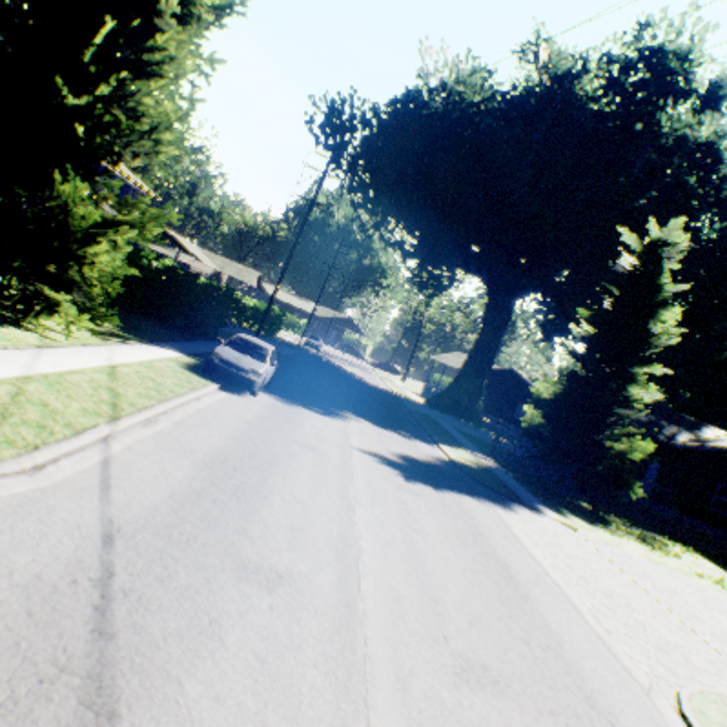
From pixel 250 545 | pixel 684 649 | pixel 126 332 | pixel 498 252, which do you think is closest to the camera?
pixel 250 545

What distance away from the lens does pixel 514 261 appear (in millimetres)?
49442

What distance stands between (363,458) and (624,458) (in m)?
15.7

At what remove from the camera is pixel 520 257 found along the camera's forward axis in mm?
47649

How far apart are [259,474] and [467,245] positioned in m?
42.1

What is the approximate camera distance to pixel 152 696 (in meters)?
4.44

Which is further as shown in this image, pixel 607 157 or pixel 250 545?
pixel 607 157

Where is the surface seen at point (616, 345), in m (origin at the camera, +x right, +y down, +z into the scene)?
(11.11, -0.99, 26.66)

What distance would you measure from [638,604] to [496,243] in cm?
3610

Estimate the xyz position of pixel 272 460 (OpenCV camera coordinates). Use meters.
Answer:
(-1.94, 1.95, 12.36)

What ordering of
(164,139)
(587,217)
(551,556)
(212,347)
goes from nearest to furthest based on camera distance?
(551,556) → (164,139) → (212,347) → (587,217)

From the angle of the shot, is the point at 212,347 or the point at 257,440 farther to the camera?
the point at 212,347

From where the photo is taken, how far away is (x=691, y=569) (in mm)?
23284

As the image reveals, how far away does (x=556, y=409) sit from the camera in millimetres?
27689

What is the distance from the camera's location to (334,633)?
6573mm

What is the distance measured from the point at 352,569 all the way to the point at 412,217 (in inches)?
1689

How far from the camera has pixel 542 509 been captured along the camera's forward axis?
21215 millimetres

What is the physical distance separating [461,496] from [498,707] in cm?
1089

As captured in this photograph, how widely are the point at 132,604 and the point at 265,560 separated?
2345 millimetres

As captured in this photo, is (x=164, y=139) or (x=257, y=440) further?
(x=164, y=139)

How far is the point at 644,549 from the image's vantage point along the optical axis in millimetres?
23139

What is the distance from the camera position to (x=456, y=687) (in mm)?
6659

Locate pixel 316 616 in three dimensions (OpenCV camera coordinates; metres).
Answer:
(-0.55, 2.74, 6.74)
